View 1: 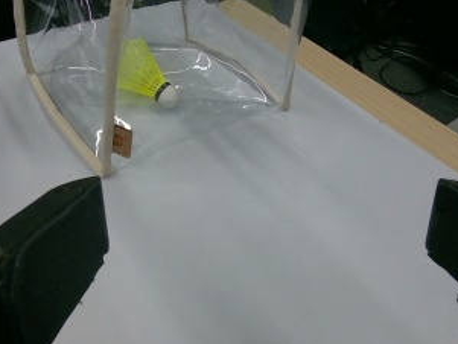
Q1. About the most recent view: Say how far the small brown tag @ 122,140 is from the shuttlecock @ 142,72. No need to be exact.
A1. 11 cm

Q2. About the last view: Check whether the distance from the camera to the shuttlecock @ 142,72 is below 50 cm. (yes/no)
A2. yes

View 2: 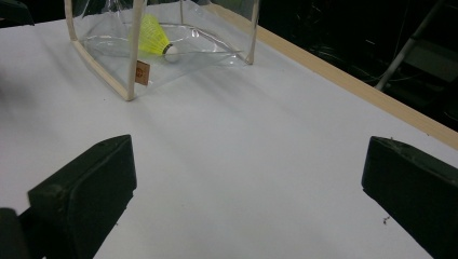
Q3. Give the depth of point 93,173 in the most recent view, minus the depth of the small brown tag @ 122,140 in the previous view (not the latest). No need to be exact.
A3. -24 cm

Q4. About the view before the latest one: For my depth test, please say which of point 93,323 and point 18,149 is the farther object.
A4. point 18,149

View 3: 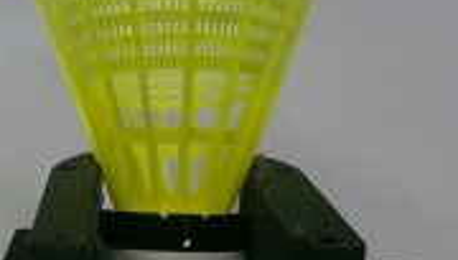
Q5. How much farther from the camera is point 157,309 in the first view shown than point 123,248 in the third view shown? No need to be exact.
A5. 17 cm

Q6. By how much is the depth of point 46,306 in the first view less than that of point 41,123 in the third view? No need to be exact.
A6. 14 cm

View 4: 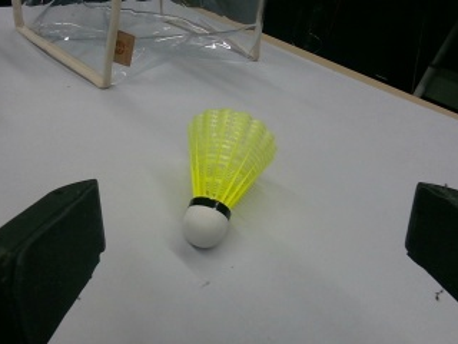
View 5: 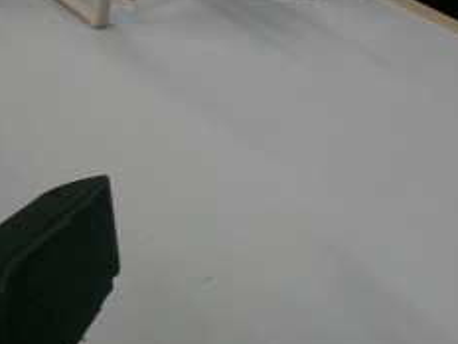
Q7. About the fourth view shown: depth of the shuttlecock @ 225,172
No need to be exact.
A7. 19 cm

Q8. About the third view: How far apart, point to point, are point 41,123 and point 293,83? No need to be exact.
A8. 10 cm

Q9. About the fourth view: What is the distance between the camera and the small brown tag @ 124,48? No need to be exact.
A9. 31 cm

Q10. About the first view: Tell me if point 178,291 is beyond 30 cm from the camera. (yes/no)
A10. no

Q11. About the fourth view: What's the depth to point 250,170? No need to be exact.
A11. 20 cm

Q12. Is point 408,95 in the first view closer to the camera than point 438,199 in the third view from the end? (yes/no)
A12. no

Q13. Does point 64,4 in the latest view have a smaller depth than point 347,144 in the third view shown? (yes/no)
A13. no

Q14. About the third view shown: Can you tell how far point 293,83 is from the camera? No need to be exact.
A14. 24 cm

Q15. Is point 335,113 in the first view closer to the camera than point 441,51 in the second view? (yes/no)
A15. yes

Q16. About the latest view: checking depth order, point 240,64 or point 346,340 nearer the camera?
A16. point 346,340

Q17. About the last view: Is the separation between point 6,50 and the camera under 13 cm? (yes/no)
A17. no

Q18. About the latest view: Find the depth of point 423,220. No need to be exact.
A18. 22 cm

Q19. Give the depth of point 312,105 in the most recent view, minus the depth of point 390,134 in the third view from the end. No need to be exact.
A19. 6 cm

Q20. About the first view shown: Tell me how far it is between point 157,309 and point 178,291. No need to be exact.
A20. 2 cm

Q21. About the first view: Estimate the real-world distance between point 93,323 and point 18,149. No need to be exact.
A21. 20 cm

